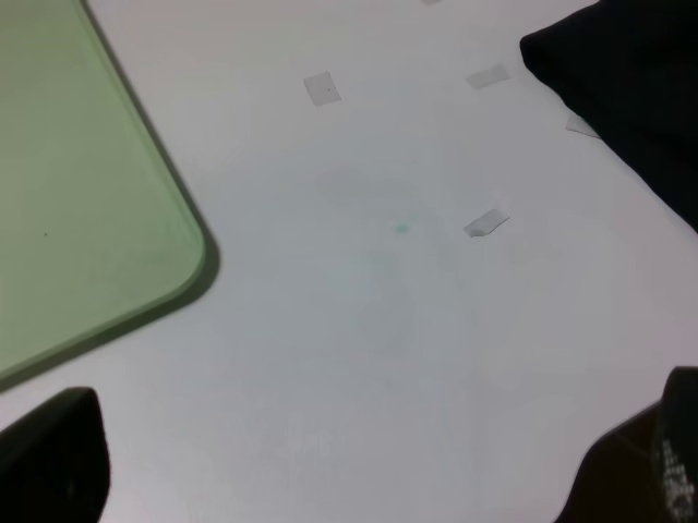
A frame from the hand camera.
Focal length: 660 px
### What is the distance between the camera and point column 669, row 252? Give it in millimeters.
Around 411mm.

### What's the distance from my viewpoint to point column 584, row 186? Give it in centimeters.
Around 43.7cm.

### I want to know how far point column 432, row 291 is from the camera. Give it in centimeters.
Around 40.3cm.

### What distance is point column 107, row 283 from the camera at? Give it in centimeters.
Around 40.6cm.

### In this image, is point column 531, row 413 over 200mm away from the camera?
Yes.

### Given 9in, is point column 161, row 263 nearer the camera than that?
No.

